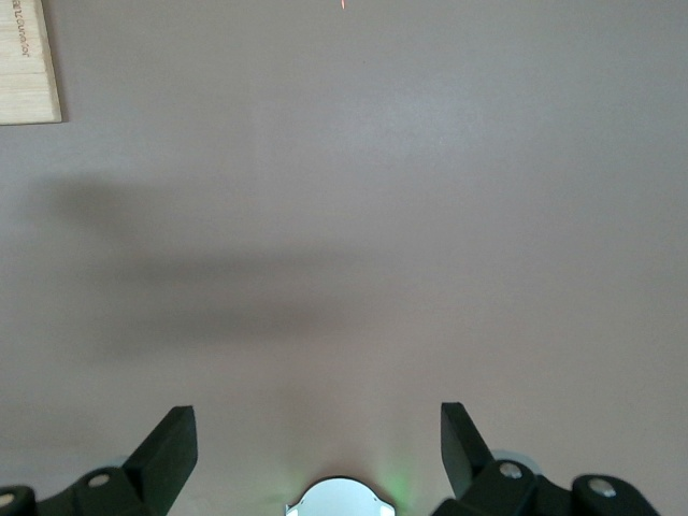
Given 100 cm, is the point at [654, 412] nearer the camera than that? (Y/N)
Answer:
Y
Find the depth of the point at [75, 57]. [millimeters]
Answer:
Roughly 584 mm
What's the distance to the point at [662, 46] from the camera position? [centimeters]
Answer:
Roughly 57.1 cm
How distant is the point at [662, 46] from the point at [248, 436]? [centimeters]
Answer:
Roughly 85.4 cm
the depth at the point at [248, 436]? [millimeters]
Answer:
Roughly 698 mm
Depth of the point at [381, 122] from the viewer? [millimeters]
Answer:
Roughly 595 mm
